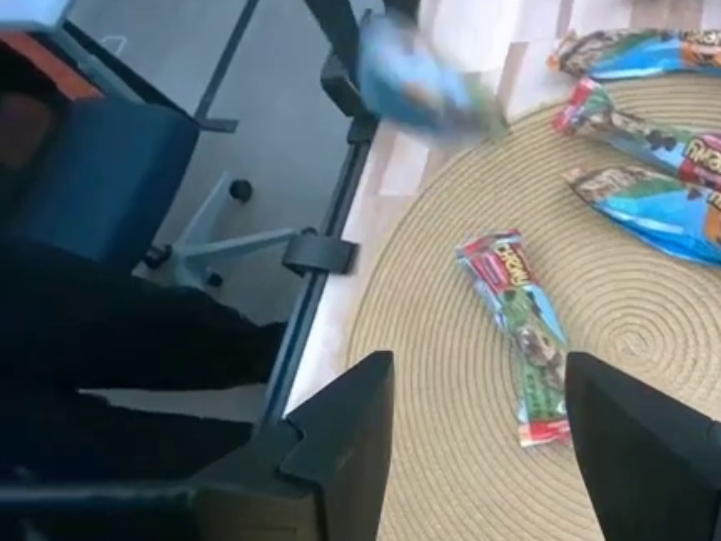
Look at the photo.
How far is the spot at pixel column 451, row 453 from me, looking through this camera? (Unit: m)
0.302 metres.
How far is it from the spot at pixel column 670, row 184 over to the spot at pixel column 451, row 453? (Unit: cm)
19.1 centimetres.
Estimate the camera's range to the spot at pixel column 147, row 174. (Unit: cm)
115.2 centimetres.
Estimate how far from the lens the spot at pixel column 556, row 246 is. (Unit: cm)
31.9 centimetres.
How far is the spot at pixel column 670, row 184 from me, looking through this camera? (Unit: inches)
10.7 inches.
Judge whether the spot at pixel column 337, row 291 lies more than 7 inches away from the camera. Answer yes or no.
Yes.
